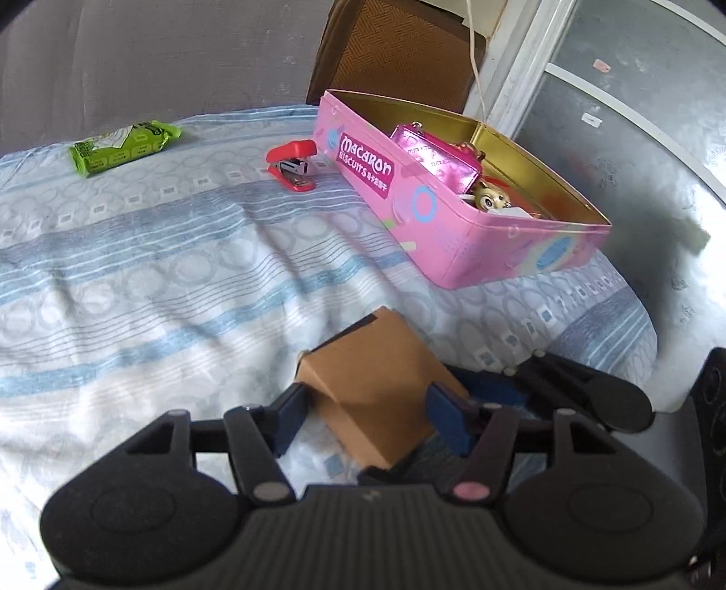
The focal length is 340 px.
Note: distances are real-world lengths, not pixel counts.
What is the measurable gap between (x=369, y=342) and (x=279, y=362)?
0.159 ft

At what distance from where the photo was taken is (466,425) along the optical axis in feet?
0.34

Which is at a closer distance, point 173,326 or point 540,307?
point 173,326

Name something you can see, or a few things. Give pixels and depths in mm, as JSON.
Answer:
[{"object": "blue-striped bedsheet", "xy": [136, 254], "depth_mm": 187}]

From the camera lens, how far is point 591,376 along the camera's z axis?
0.17 m

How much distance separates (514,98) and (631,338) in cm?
52.2

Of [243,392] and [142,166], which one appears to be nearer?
[243,392]

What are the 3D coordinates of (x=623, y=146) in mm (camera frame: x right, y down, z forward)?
(439, -288, 415)

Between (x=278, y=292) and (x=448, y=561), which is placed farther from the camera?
(x=278, y=292)

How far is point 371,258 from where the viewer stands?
25.2 centimetres

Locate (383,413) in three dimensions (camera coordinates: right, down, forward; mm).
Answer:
(5, 45, 147)

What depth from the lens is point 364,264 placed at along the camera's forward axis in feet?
0.77

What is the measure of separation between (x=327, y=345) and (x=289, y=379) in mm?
29

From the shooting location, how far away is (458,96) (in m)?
0.58

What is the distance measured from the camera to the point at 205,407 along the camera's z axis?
0.14 m

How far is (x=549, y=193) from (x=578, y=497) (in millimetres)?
492

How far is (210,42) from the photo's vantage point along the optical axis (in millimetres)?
301

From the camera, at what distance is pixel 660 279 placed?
42.8 cm
